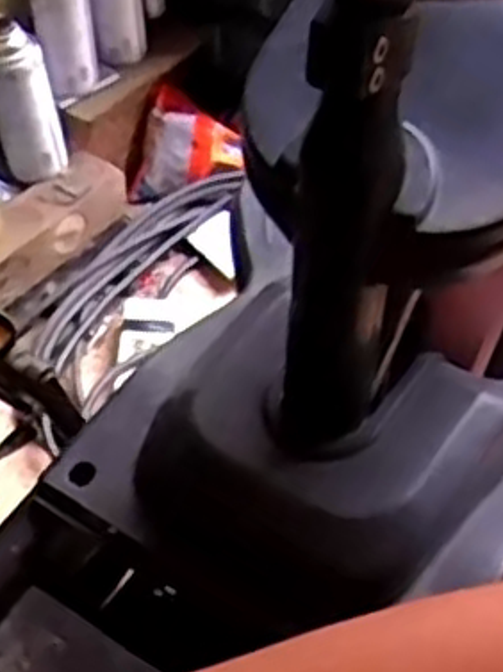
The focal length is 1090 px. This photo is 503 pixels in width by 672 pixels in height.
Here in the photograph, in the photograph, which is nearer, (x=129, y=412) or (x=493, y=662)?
(x=493, y=662)

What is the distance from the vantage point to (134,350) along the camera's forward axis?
42.60 inches

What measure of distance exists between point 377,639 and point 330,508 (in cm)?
24.2

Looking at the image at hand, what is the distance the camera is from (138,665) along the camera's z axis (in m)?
0.54

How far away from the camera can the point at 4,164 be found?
110.7cm

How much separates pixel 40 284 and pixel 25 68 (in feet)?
0.69

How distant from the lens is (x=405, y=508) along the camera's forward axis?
1.782 ft

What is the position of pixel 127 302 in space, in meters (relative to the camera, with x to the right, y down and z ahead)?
(-0.128, -0.035, 1.128)

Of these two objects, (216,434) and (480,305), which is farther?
(480,305)

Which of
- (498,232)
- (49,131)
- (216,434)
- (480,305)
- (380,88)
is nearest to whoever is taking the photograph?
(380,88)

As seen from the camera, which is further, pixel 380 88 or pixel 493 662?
pixel 380 88

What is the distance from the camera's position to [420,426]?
1.869 feet

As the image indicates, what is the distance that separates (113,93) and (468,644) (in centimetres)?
99.4

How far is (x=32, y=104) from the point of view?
3.507ft

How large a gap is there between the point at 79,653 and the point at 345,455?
0.16 metres

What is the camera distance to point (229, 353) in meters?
0.61

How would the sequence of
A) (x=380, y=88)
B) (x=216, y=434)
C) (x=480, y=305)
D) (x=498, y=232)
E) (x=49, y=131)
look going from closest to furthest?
(x=380, y=88) < (x=498, y=232) < (x=216, y=434) < (x=480, y=305) < (x=49, y=131)

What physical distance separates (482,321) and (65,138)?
601 mm

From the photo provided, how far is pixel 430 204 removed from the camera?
45.5 cm

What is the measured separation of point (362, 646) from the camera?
11.39 inches

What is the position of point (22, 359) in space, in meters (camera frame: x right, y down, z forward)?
(-0.125, 0.013, 0.599)

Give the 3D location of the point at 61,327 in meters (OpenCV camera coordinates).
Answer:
(-0.199, -0.009, 1.150)

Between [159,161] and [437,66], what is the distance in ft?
2.58
